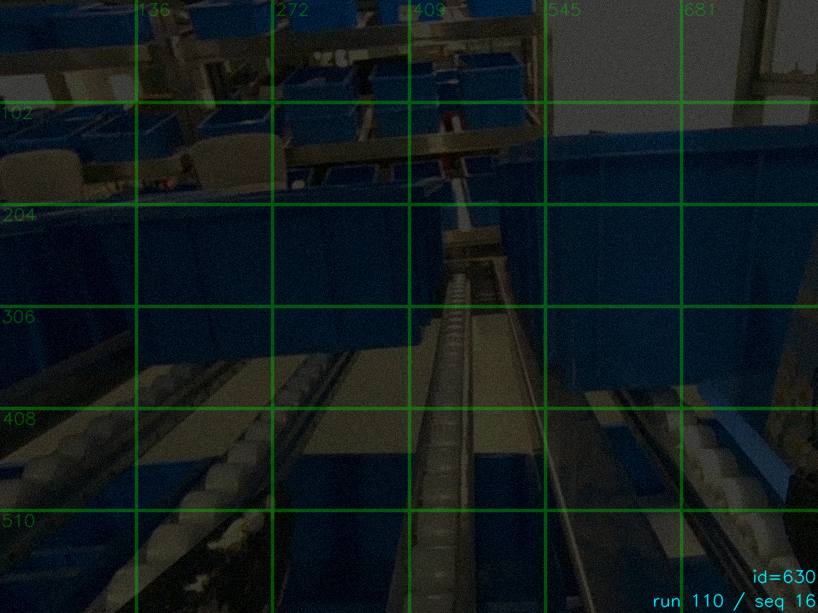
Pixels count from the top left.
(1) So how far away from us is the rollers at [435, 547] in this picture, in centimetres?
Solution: 31
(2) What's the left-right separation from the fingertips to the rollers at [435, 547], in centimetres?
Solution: 4 to the left
